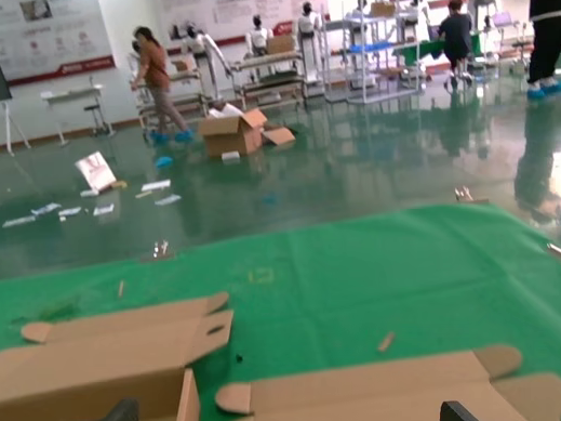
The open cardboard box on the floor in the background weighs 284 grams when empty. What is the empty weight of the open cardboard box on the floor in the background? 284 grams
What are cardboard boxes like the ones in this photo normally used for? They are normally used for packing, storing or shipping items.
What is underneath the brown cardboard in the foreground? A green covering lies underneath the cardboard.
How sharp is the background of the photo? It is somewhat blurry.
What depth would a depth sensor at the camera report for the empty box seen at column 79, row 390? Approx. 0.41 m
